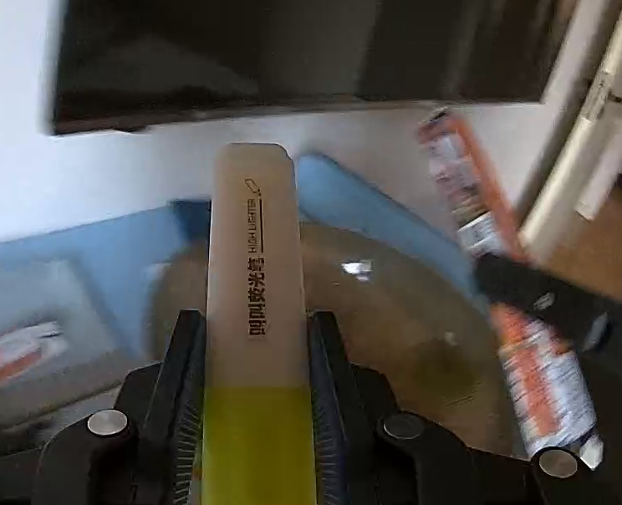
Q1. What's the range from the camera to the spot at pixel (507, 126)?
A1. 107.3cm

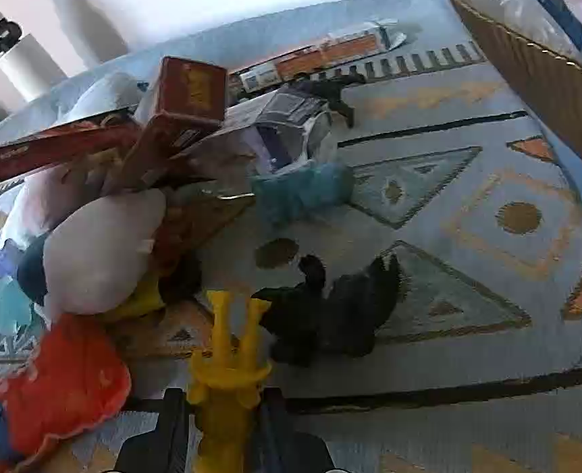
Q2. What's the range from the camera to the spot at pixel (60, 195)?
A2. 17.8cm

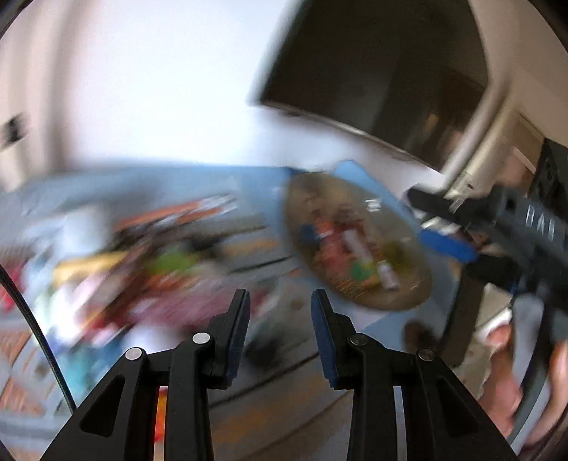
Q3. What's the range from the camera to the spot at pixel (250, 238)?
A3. 29.3cm

